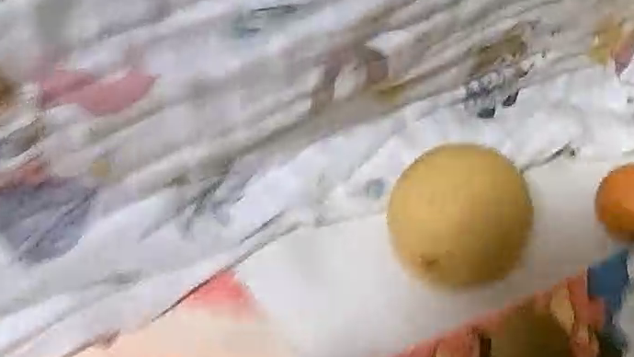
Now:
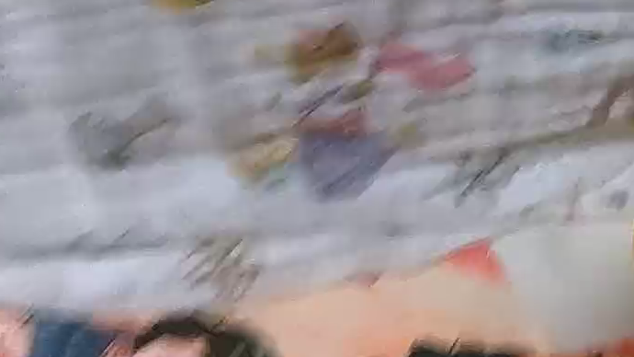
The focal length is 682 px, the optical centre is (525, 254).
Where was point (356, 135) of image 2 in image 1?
[46, 184]
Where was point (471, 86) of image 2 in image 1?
[156, 99]
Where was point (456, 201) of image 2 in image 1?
[182, 231]
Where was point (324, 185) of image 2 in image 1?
[29, 247]
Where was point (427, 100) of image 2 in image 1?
[111, 127]
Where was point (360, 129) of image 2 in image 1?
[47, 177]
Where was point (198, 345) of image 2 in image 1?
out of view
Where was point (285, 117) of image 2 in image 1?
out of view
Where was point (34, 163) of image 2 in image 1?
out of view
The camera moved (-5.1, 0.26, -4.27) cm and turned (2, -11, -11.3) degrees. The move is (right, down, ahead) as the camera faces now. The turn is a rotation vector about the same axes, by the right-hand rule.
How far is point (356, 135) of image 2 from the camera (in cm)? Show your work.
Same point in image 1: (46, 184)
Lens distortion: too large to triangulate
Depth by eye ≈ 26.2 cm
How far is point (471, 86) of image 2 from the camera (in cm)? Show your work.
Same point in image 1: (156, 99)
Lens distortion: too large to triangulate
Depth by eye ≈ 26.9 cm
